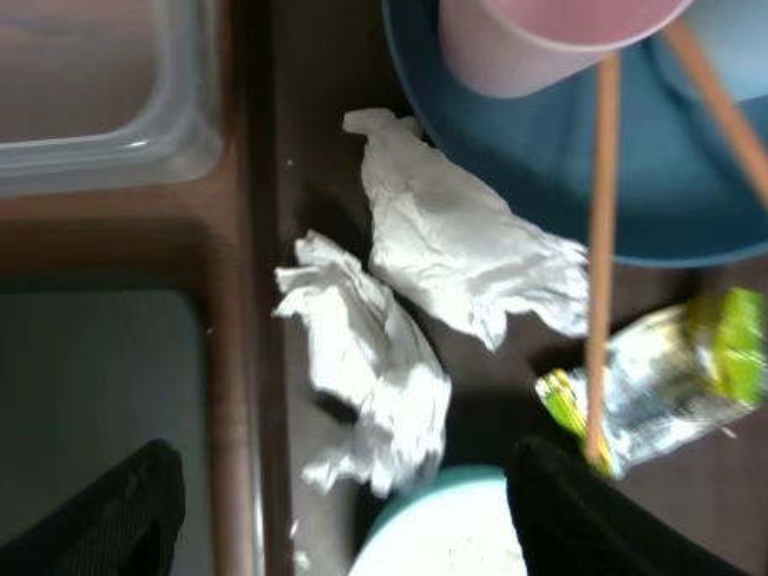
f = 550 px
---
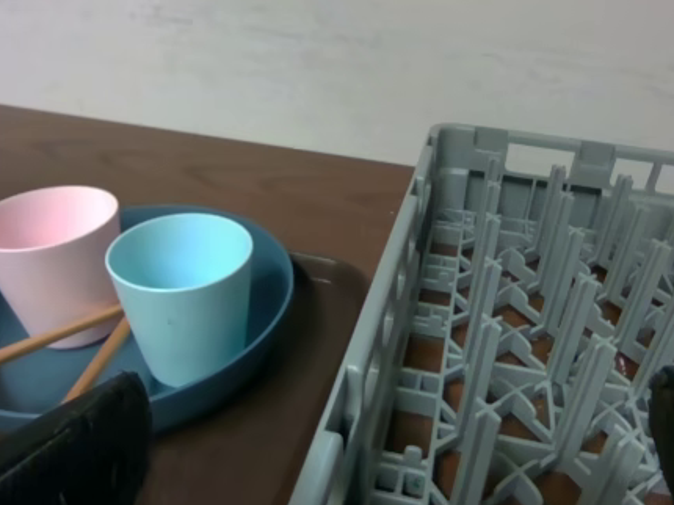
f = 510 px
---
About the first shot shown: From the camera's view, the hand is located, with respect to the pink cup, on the left.
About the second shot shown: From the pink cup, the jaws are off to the right as seen in the photo.
